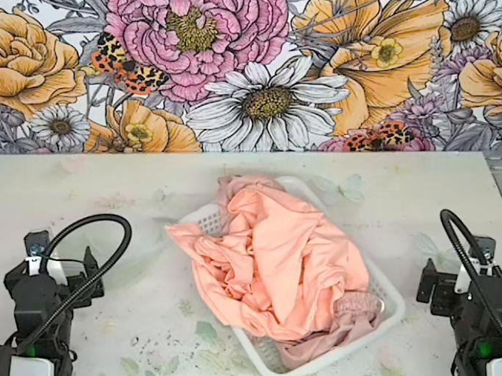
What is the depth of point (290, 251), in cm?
90.4
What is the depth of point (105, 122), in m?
1.22
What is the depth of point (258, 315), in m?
0.88
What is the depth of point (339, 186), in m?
1.19
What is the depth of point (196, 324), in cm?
97.7
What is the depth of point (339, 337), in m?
0.83
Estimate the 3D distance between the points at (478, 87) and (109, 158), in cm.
79.1
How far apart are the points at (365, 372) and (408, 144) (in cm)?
56.7
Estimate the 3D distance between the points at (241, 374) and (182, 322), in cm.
14.1
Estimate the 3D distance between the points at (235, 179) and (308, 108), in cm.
29.2
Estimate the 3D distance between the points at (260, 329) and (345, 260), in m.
0.18
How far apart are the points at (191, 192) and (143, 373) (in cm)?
39.7
